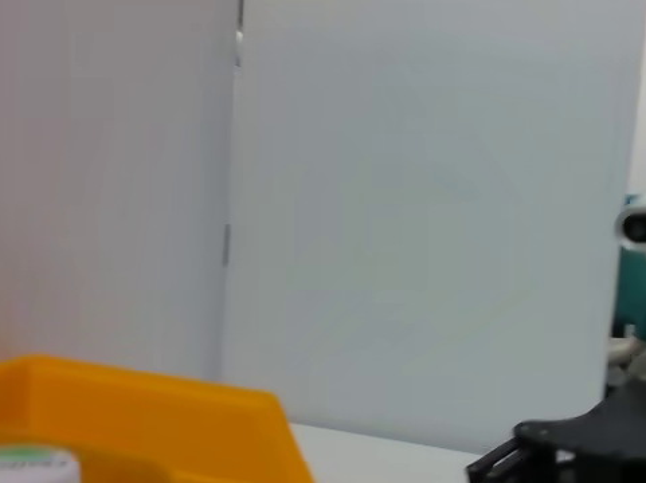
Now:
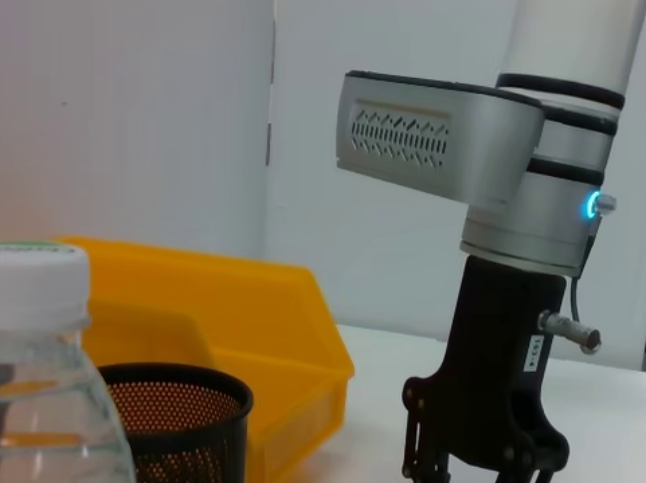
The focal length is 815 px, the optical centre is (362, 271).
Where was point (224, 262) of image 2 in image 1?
[189, 386]
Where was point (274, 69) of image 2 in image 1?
[234, 174]
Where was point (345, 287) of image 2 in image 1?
[303, 387]
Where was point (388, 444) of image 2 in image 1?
out of view
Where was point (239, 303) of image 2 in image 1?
[203, 428]
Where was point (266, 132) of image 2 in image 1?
[225, 234]
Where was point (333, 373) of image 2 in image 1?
out of view
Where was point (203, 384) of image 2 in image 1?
out of view
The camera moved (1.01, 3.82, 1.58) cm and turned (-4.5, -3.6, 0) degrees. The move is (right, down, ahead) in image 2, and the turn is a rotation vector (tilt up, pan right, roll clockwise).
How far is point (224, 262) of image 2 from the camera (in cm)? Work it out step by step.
Same point in image 1: (189, 386)
Lens distortion: small
Without the rotation = (189, 386) rotated by (4.5, 3.6, 0) degrees = (243, 320)
Disparity in y = 320 - 262 = 58 px
Pixels from centre = 320 - 271 = 49 px
Depth = (focal length * move down - pixels from centre * move ahead) / disparity = (815 * 3.82 - 49 * 1.58) / 58 = (3113.3 - 77.42) / 58 = 3035.88 / 58 = 52.3 cm
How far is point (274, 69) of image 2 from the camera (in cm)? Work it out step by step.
Same point in image 1: (234, 174)
Lens distortion: small
Without the rotation = (234, 174) rotated by (4.5, 3.6, 0) degrees = (285, 109)
Disparity in y = 109 - 69 = 40 px
Pixels from centre = 109 - 271 = -162 px
Depth = (focal length * move down - pixels from centre * move ahead) / disparity = (815 * 3.82 - (-162) * 1.58) / 40 = (3113.3 - (-255.96)) / 40 = 3369.26 / 40 = 84.2 cm
